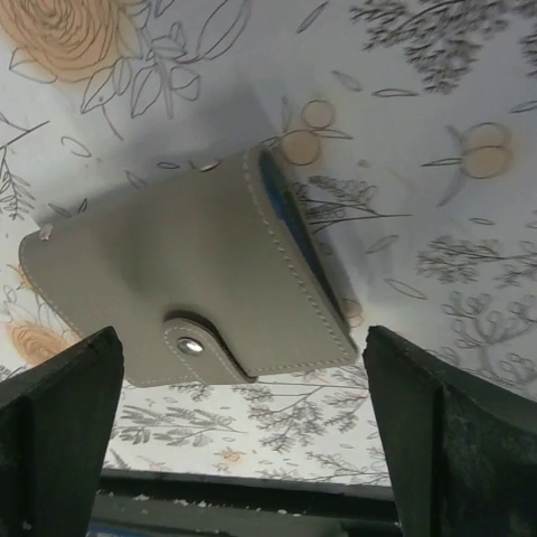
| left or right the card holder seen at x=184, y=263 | Left. |
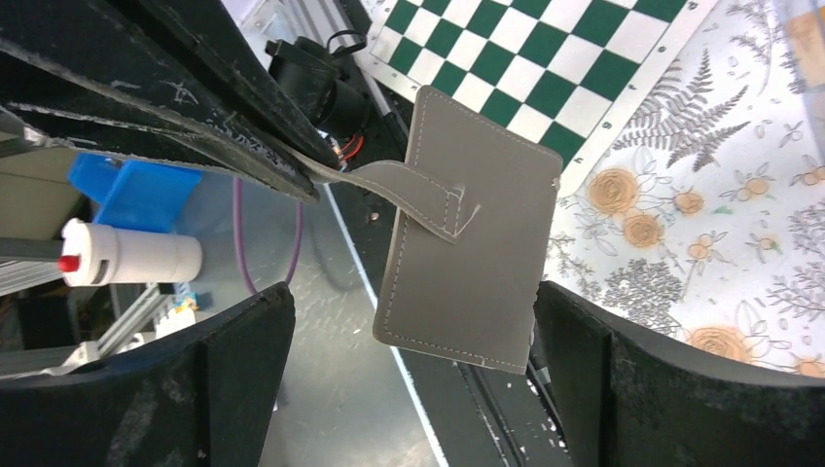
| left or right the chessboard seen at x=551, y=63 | Right. |
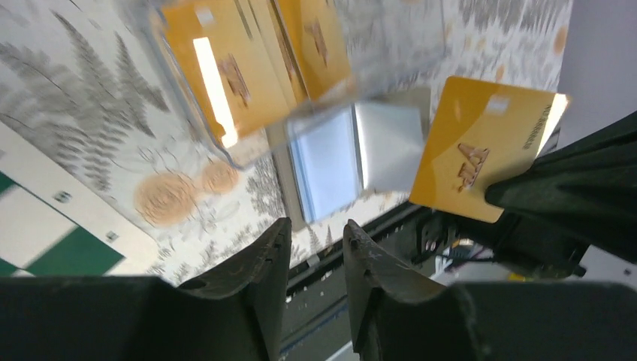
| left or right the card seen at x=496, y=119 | Right. |
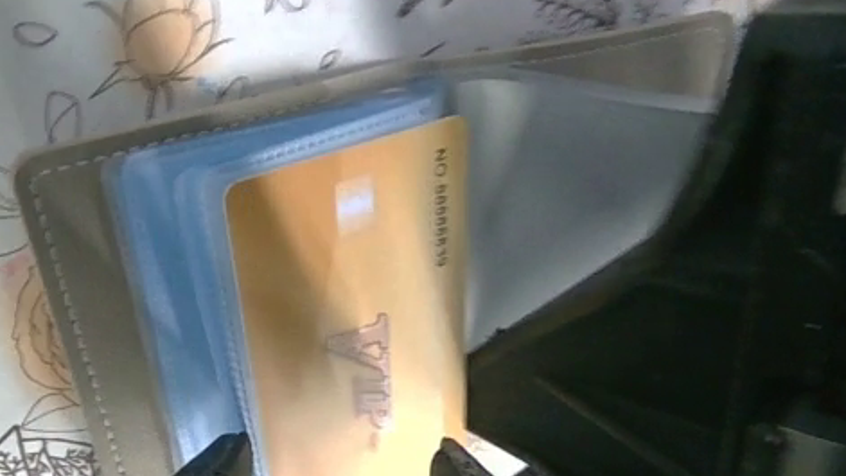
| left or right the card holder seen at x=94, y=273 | Left. |
